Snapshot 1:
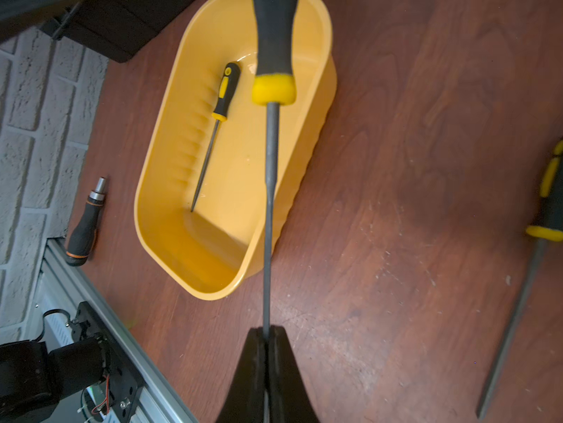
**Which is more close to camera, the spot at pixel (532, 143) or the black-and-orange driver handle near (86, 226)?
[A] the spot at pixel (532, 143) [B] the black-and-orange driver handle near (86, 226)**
A

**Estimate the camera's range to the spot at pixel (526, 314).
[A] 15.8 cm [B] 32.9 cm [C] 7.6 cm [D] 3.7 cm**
A

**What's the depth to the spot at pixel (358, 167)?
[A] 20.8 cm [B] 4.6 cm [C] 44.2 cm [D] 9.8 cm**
A

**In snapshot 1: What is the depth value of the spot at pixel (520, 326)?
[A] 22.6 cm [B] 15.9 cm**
B

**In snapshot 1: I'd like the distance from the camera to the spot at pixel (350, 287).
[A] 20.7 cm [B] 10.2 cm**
A

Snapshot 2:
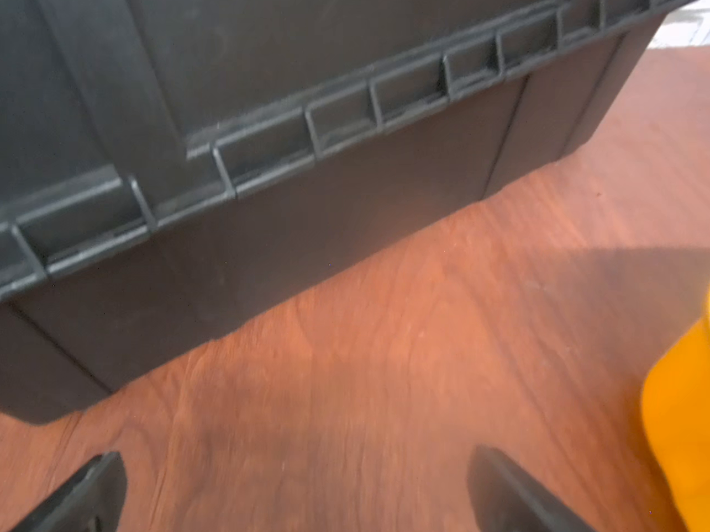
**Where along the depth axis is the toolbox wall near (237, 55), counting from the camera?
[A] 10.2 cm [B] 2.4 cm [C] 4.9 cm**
A

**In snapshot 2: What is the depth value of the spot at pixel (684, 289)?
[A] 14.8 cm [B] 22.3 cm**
B

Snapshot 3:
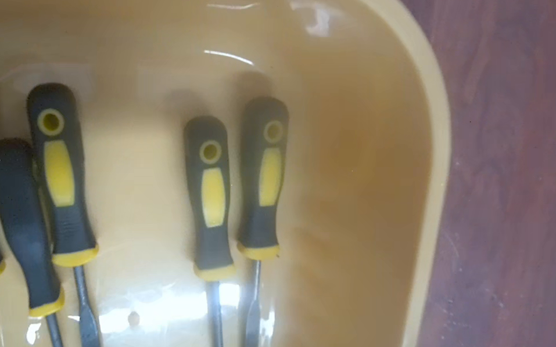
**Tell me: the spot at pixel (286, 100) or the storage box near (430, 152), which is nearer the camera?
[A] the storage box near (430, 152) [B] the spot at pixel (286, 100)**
A

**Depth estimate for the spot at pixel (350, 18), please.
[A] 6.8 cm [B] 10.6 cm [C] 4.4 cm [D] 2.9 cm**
B

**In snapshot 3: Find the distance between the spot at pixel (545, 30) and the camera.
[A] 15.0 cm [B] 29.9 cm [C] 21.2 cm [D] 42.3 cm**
C

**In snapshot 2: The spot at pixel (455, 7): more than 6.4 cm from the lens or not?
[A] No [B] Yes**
B

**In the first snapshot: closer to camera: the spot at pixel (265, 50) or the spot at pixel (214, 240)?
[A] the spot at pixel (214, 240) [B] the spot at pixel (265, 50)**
B

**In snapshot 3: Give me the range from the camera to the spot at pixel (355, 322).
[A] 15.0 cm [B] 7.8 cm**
A

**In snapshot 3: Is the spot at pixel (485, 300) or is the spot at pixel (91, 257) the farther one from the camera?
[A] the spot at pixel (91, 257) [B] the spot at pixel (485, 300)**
B

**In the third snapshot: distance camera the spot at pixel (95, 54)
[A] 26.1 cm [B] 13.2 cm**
B

